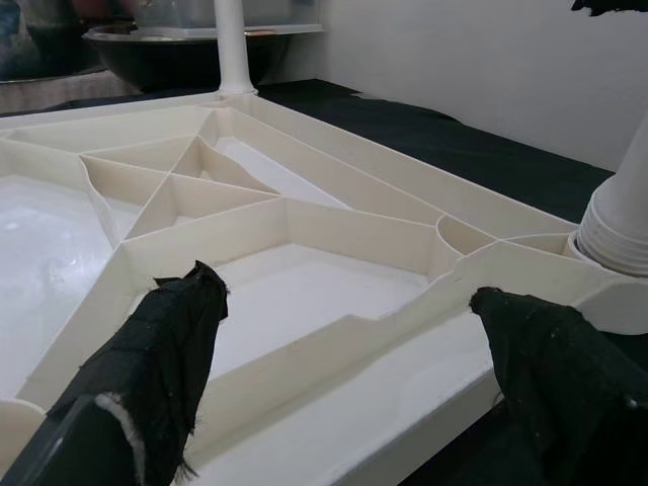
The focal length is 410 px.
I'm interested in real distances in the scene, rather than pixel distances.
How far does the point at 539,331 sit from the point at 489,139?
1.396ft

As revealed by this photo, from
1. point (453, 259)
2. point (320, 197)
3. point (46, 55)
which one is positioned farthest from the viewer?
point (46, 55)

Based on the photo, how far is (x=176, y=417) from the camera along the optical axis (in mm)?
73

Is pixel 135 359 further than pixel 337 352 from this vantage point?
No

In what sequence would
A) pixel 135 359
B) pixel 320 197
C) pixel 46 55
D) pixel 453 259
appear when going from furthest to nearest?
1. pixel 46 55
2. pixel 320 197
3. pixel 453 259
4. pixel 135 359

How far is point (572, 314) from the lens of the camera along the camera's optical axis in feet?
0.243

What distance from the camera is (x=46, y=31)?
718mm

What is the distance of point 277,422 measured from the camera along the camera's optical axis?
0.461 feet

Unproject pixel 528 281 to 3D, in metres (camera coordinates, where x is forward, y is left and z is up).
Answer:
(0.190, -0.097, -0.018)

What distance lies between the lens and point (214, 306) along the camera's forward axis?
0.312 feet

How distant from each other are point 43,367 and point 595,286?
0.713 feet

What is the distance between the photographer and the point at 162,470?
0.067m

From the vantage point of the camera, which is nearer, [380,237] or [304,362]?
[304,362]

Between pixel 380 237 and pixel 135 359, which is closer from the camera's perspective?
pixel 135 359

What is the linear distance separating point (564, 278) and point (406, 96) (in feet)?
1.450

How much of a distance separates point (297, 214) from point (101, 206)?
0.394ft

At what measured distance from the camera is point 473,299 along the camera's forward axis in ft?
0.335

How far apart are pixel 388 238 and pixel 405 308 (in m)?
0.064

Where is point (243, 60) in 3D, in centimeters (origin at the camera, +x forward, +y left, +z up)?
(47.2, 9.0, 21.2)

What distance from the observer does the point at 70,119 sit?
15.27 inches

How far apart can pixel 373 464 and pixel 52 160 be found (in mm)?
319

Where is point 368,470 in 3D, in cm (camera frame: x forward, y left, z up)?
(11.2, -1.3, -6.2)

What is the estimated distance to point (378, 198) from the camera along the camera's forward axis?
27.3 centimetres
